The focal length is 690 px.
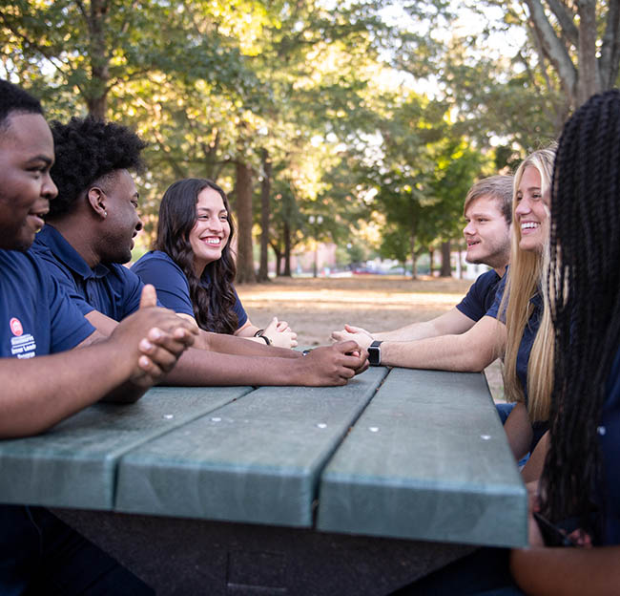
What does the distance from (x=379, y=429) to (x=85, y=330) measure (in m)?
0.97

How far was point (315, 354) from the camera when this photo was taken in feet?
7.55

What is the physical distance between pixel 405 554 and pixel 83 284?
178cm

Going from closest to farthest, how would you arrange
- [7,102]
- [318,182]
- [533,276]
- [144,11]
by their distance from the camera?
[7,102], [533,276], [144,11], [318,182]

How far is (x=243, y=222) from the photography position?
24.4 m

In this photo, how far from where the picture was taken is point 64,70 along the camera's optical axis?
12.4 metres

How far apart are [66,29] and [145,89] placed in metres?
2.54

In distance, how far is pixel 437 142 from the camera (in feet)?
76.3

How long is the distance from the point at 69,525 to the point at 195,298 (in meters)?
2.13

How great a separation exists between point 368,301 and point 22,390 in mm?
17589

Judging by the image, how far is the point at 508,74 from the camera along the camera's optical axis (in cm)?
1803

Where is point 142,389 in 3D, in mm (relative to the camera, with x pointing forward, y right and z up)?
(1772, -431, -235)

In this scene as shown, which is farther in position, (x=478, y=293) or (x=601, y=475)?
(x=478, y=293)

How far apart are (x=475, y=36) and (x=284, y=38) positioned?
8608 mm

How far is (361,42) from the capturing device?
2147cm

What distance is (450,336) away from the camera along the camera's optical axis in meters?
2.93

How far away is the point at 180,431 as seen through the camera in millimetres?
1494

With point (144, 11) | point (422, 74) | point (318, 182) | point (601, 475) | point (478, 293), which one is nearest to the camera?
point (601, 475)

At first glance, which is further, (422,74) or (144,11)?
(422,74)

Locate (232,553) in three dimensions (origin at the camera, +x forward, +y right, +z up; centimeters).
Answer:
(146, -16, -54)

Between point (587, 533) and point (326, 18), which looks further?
point (326, 18)

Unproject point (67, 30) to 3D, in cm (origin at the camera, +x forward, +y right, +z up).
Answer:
(1198, -423, 466)

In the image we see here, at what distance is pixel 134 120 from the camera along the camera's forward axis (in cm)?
1784
